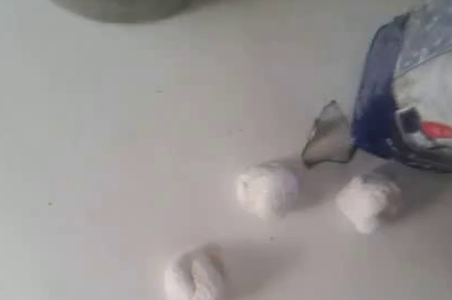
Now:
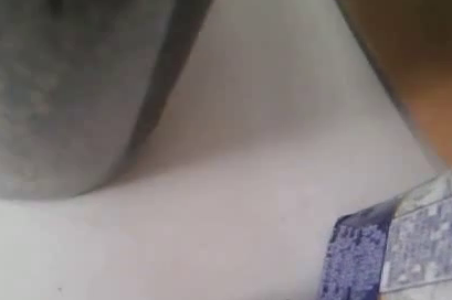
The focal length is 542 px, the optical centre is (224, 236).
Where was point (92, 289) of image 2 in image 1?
[181, 97]
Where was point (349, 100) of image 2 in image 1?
out of view
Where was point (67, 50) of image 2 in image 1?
out of view
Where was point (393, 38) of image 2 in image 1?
out of view
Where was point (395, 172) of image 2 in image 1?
out of view
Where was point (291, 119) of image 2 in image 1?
out of view
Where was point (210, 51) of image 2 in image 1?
out of view
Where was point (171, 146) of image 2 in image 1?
out of view
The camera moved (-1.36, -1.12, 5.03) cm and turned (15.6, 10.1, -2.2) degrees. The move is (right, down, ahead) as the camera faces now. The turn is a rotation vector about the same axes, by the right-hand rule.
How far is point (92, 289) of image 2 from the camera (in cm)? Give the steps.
In image 1: (181, 97)
Lens distortion: small
Corrected for the turn = (181, 97) rotated by (-15.6, -10.1, 2.2) degrees = (88, 243)
Shift in y = 243 − 289 = -46 px
Pixels from centre = 243 − 236 = 7 px
Depth = (focal length × move down − pixels from centre × move ahead) ÷ shift = (542 × (-1.12) − 7 × 5.03) ÷ (-46) = (-607.04 − 35.21) ÷ (-46) = -642.25 ÷ (-46) = 14.0 cm
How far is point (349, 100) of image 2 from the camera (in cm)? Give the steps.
In image 1: out of view, so can't triangulate
Depth ≈ 17.9 cm
